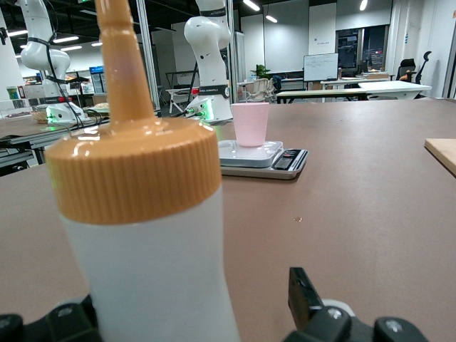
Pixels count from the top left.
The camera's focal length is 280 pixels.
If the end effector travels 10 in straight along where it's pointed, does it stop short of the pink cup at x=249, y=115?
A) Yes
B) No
A
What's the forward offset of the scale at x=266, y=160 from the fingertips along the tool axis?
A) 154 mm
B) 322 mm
B
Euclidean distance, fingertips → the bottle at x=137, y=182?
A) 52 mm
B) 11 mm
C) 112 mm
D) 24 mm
C
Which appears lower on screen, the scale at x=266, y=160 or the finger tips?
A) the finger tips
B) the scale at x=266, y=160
A
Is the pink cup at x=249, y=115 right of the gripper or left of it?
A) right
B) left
A
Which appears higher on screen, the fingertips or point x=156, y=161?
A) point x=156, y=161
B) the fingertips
A
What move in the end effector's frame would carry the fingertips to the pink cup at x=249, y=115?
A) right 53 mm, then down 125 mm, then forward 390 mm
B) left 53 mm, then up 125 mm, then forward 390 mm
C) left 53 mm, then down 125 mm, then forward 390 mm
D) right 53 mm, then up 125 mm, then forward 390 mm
D
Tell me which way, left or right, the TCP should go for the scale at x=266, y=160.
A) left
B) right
B
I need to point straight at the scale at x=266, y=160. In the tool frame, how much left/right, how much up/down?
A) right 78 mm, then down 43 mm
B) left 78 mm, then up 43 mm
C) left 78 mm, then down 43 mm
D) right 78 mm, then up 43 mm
D
